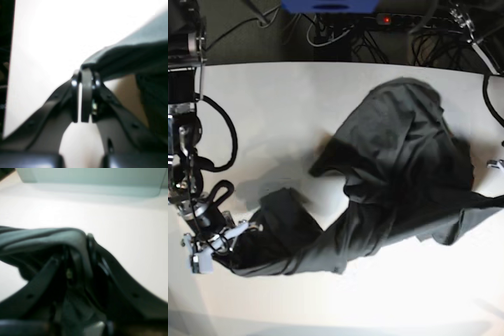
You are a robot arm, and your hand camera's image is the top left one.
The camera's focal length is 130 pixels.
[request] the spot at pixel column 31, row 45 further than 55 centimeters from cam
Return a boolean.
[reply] False
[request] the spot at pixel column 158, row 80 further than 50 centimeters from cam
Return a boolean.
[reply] False
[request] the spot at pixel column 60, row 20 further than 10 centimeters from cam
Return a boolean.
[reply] True
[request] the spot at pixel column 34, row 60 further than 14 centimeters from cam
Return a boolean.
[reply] True
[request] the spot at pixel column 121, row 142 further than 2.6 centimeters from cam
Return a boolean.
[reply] True
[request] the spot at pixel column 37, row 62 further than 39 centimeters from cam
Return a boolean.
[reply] False
